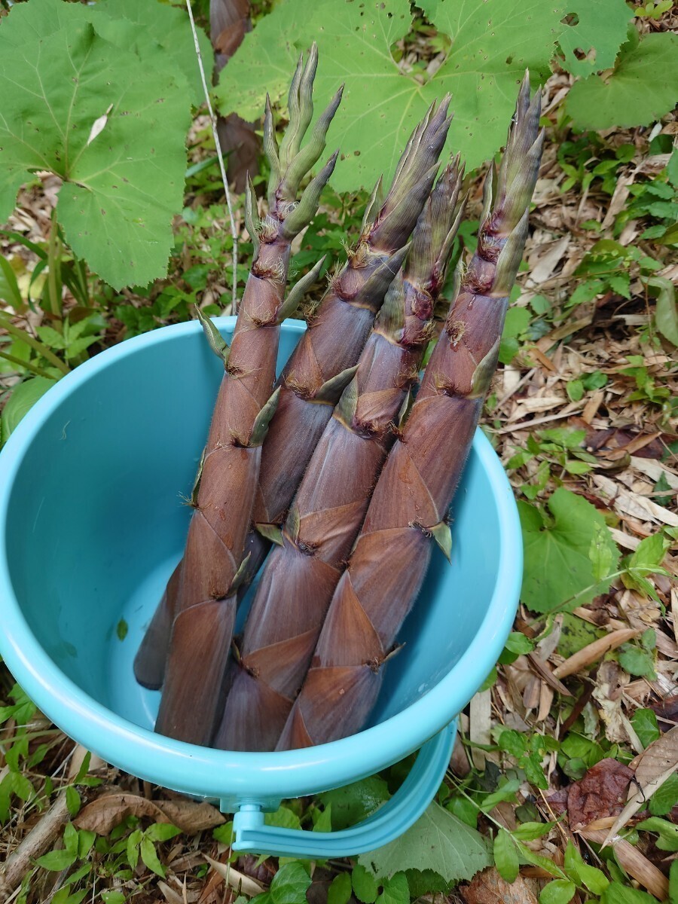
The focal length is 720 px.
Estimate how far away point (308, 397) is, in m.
0.448
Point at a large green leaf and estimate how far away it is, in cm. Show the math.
Pixel: (432, 849)
Edges: (358, 857), (487, 842)
Size in the image = √((487 − 358)² + (857 − 842)²) = 130 px
Actual size ≈ 8.3 cm
Depth = focal length × actual size / size in the image = 720 × 8.3 / 130 = 46.0 cm
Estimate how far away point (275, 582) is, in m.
0.440
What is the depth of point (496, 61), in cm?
55.6
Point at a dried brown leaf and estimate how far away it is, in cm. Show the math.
Pixel: (150, 810)
Edges: (81, 812), (224, 819)
Size in the image = √((224 − 81)² + (819 − 812)²) = 143 px
Actual size ≈ 9.7 cm
Depth = focal length × actual size / size in the image = 720 × 9.7 / 143 = 48.8 cm
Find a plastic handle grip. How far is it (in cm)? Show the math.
Pixel: (363, 830)
Edges: (233, 850), (443, 777)
Size in the image = √((443 − 233)² + (850 − 777)²) = 222 px
Actual size ≈ 12.5 cm
Depth = focal length × actual size / size in the image = 720 × 12.5 / 222 = 40.5 cm
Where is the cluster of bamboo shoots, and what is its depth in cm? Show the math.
Pixel: (335, 442)
Edges: (232, 746), (444, 100)
Size in the image = √((444 − 232)² + (746 − 100)²) = 680 px
Actual size ≈ 40.7 cm
Depth = focal length × actual size / size in the image = 720 × 40.7 / 680 = 43.1 cm
